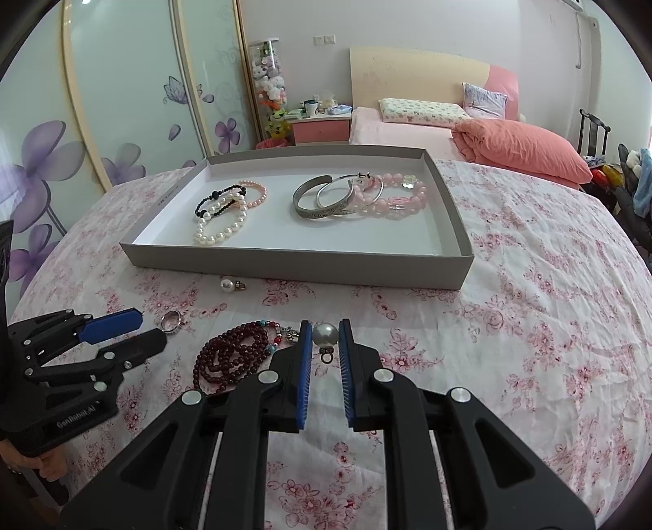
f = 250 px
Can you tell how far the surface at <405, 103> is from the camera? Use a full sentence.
Along the camera's viewing axis, the surface at <405, 103> is 149.9 centimetres out.
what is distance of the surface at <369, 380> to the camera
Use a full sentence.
Along the camera's viewing axis, the surface at <369, 380> is 7.1 centimetres out.
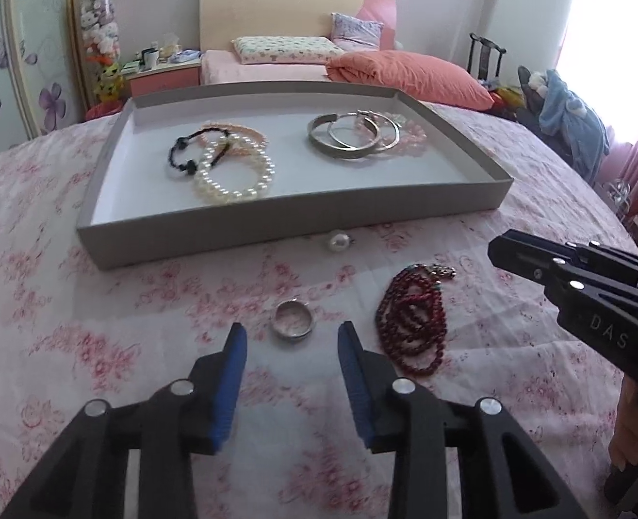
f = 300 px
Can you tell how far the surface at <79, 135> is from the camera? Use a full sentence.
Along the camera's viewing axis, the surface at <79, 135> is 24.0 centimetres out.
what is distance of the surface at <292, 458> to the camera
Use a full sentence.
Along the camera's viewing axis, the surface at <292, 458> is 10.2 centimetres out.
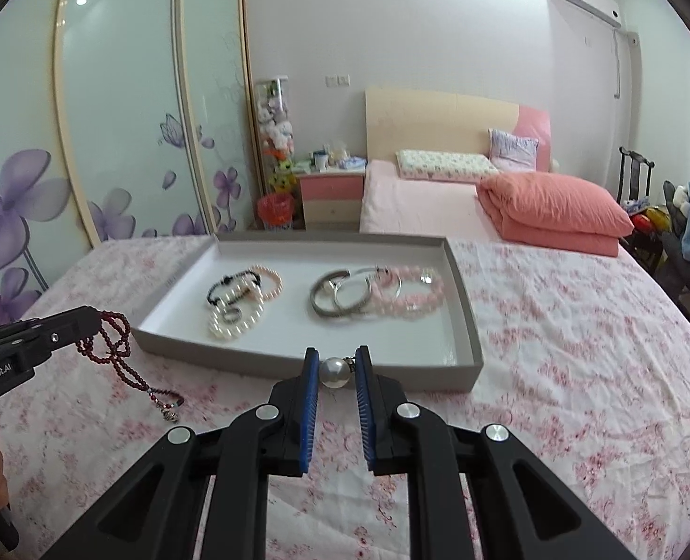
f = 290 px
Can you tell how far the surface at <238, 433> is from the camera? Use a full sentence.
Along the camera's viewing axis, the surface at <238, 433> is 6.2 centimetres out.
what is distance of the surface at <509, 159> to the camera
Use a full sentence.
Along the camera's viewing axis, the surface at <509, 159> is 171.6 centimetres out.
